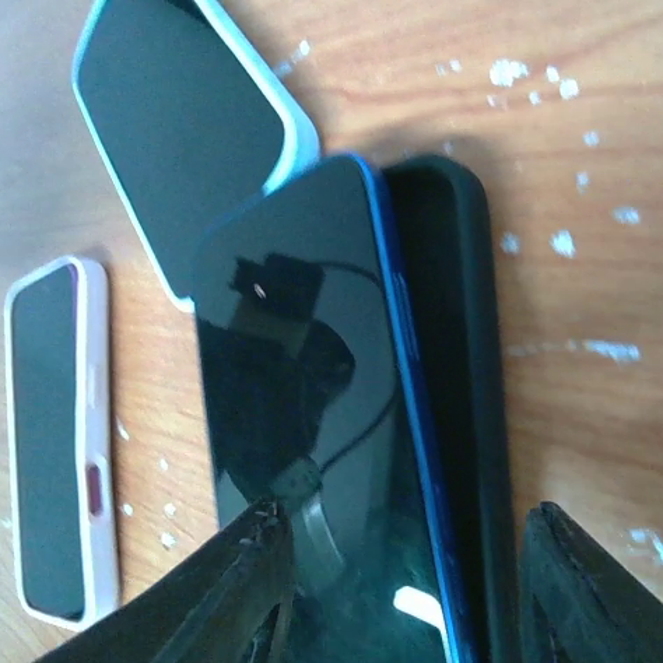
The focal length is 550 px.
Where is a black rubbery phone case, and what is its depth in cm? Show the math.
Location: (438, 199)
Edge pixels: (429, 156), (518, 612)
Apparent span = sqrt((518 - 429)^2 + (612 - 156)^2) = 465 px
Actual span ≈ 9.9 cm
Depth = focal length * actual span / apparent span = 550 * 9.9 / 465 = 11.7 cm
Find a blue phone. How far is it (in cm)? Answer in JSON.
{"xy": [321, 425], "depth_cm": 12.9}
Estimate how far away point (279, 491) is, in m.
0.139
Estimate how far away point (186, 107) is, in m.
0.183
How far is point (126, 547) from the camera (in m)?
0.216
